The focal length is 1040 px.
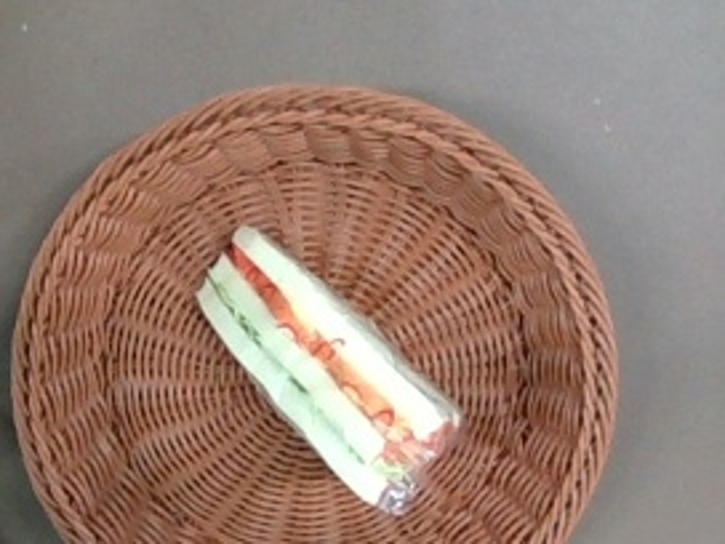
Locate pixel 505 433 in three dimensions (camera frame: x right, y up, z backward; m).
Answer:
(0.075, -0.087, -0.550)

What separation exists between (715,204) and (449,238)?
0.457 feet

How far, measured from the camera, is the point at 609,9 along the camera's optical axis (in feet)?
1.745

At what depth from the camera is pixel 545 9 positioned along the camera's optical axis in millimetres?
531

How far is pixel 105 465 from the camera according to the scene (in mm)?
543

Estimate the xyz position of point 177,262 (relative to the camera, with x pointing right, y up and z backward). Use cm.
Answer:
(-9.6, 0.4, -53.4)

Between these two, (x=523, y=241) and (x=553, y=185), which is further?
(x=553, y=185)

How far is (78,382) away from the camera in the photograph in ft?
1.742

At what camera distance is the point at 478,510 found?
54.9 cm

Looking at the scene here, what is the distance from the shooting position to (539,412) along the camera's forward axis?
0.539 meters

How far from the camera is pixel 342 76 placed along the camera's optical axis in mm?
533

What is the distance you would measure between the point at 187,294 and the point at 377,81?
144 millimetres

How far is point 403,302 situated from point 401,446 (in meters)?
0.116

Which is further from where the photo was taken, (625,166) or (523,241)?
(625,166)

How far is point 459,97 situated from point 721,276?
0.167 meters

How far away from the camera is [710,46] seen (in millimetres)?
536

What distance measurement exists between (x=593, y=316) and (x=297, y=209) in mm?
155

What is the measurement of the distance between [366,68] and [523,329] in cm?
15.4

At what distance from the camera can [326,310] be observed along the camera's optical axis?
1.542 feet

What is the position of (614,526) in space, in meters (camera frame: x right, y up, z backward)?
(0.142, -0.145, -0.580)
